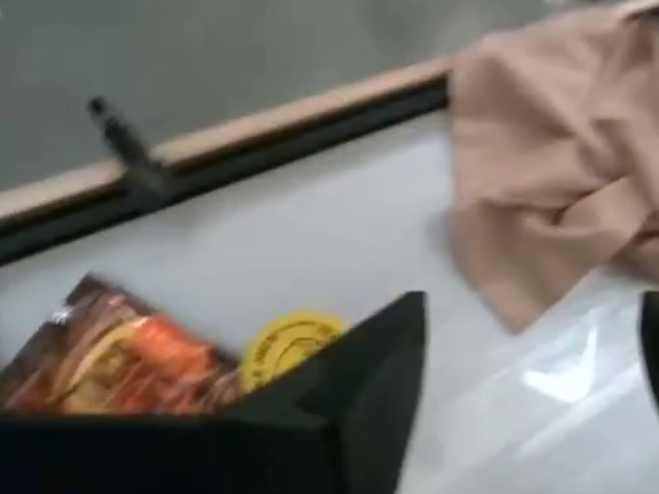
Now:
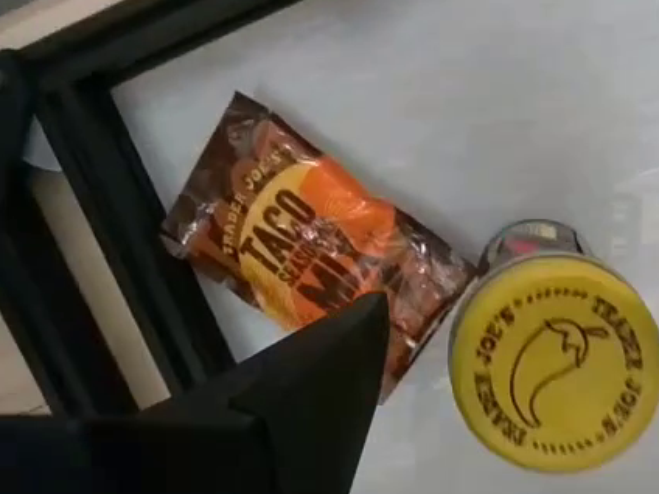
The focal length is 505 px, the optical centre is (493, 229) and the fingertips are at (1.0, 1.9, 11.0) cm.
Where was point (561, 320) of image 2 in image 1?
[301, 338]
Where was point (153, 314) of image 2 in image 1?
out of view
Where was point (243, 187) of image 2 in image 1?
[79, 342]
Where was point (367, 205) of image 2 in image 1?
[185, 347]
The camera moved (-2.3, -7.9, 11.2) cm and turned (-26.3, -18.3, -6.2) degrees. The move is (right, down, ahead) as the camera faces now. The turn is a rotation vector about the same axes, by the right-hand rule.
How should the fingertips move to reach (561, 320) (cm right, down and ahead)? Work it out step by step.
Match in image 1: (301, 338)
Lens distortion: small
With the camera's turn undone = (301, 338) rotated by (26.3, 18.3, 6.2) degrees = (474, 89)
Shift in y = 89 - 320 = -231 px
Pixels from centre = 89 - 229 = -140 px
Depth = (focal length * move down - pixels from centre * move ahead) / shift = (505 * (-7.9) - (-140) * 11.2) / (-231) = (-3989.5 - (-1568)) / (-231) = -2421.5 / (-231) = 10.5 cm
Right of the camera = (x - centre x) * depth / focal length = (561 - 493) * 10.5 / 505 = 1.4 cm
Down from the camera = (y - centre y) * depth / focal length = (320 - 229) * 10.5 / 505 = 1.9 cm
Offset = (right, down, depth) - fingertips = (1.4, 1.9, 10.5) - (1.0, 1.9, 11.0) = (0.4, 0.0, -0.5) cm
Between the fingers? yes
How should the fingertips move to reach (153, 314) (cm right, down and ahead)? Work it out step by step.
Match in image 1: out of view, so can't triangulate
Depth ~ 20.9 cm
Right of the camera ~ -14.3 cm
Down from the camera ~ 3.6 cm
Offset = (right, down, depth) - fingertips = (-14.3, 3.6, 20.9) - (1.0, 1.9, 11.0) = (-15.3, 1.7, 9.9) cm
Between the fingers? no
